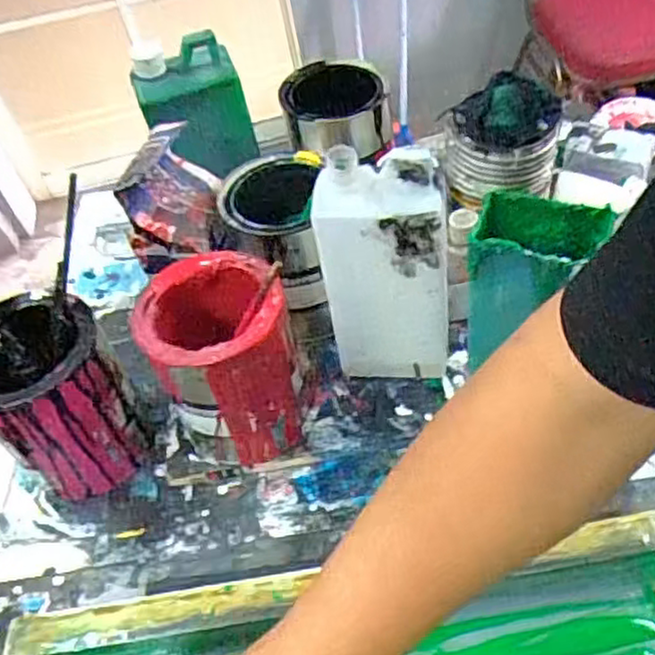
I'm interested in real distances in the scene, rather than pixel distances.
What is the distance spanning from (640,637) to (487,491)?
25.0 centimetres

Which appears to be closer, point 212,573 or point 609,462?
point 609,462

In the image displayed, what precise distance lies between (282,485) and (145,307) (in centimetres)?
18.5

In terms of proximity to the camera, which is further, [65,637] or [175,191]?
[175,191]

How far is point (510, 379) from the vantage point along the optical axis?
31.9cm

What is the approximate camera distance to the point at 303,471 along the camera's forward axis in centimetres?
59.5

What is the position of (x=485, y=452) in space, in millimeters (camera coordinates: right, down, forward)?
(74, 58, 321)

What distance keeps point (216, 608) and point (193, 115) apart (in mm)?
417

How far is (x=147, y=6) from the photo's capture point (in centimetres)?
204.8

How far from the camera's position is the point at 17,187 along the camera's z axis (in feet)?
7.186

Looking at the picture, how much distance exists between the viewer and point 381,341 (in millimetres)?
589

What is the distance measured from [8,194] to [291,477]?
1.884 m

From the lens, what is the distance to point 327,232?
1.656ft

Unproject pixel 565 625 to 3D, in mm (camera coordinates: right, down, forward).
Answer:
(170, 212, 488)

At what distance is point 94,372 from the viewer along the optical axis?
53.5 centimetres

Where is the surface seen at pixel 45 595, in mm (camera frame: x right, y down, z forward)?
(-216, 206, 570)

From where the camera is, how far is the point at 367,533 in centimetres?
35.9

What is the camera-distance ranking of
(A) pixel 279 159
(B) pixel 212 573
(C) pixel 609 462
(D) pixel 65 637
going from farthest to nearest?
(A) pixel 279 159 → (B) pixel 212 573 → (D) pixel 65 637 → (C) pixel 609 462

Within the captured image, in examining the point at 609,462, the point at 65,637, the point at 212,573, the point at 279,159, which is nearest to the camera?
the point at 609,462

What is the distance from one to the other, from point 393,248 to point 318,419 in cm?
18.3

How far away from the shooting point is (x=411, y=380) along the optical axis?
2.020ft

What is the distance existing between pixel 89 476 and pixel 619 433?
0.438m

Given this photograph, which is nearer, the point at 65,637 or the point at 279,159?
the point at 65,637
